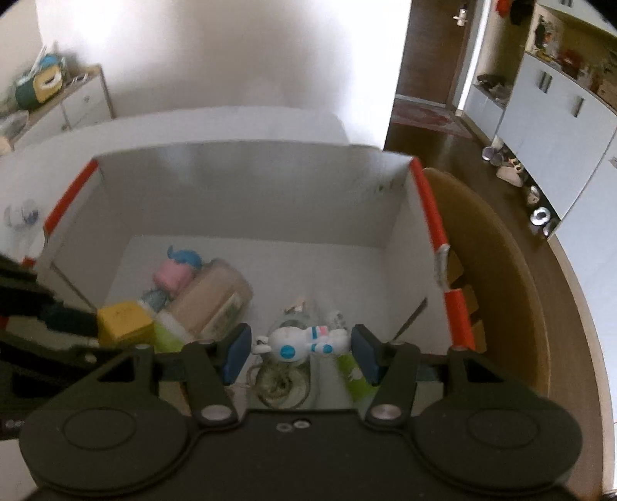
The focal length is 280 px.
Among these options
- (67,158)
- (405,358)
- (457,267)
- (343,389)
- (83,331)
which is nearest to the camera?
(405,358)

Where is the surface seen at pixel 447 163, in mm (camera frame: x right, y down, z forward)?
(1000, -683, 1707)

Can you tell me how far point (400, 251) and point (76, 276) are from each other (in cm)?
26.5

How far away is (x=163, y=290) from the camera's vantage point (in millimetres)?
210

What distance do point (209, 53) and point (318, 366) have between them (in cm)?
114.5

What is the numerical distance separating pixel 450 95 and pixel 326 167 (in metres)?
2.900

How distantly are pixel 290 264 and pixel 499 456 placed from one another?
22.6cm

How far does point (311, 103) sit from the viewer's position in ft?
3.393

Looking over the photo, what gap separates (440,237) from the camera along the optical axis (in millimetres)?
141

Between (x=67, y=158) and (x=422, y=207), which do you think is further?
(x=67, y=158)

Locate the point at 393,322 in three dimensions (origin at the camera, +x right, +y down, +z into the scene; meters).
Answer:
(0.069, 0.045, 0.206)

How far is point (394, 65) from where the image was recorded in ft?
2.845

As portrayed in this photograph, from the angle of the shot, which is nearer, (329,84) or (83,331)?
(83,331)

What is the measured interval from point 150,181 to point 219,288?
0.118 meters

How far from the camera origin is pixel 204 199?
0.234 m

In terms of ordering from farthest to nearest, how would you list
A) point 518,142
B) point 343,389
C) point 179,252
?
point 518,142
point 179,252
point 343,389

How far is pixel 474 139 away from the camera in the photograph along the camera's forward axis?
198.4 cm

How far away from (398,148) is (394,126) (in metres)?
0.316

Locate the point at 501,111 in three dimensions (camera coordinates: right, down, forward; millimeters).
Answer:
(1556, -1181, 1596)

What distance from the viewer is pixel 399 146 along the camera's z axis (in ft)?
5.822

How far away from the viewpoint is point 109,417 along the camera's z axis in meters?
0.045

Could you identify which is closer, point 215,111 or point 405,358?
point 405,358

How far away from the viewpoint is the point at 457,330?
11.2cm
